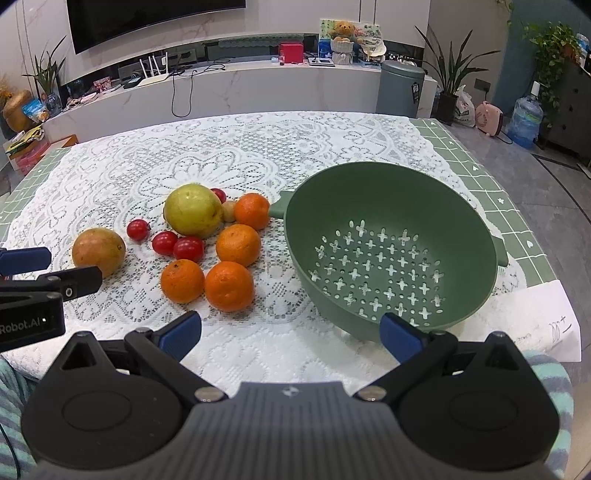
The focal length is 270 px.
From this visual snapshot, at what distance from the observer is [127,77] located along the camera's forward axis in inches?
55.21

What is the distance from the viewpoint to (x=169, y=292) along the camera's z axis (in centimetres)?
24.6

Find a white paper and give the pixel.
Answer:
[543, 324]

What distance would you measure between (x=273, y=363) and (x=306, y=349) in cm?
3.2

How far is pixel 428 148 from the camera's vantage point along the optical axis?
47.8 cm

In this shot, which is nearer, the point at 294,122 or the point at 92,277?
the point at 92,277

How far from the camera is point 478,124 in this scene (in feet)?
5.18

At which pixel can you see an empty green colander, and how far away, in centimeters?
(387, 244), 31.4 centimeters

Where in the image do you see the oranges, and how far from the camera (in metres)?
[229,285], 0.236 metres

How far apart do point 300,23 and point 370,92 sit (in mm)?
638

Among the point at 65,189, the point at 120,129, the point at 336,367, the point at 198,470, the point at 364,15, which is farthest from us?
the point at 120,129

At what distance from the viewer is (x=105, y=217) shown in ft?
1.17

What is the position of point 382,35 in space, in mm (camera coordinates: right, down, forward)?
(600, -1401, 1352)

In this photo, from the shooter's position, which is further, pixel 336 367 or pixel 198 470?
pixel 336 367

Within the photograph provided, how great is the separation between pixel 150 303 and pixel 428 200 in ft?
1.06

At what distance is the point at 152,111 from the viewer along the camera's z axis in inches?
55.92

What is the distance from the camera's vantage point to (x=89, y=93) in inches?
54.75

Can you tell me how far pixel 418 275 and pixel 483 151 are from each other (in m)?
1.67

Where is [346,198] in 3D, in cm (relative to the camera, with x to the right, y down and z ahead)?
(6.1, -5.5, 29.8)

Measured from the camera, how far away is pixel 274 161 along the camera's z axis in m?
0.43
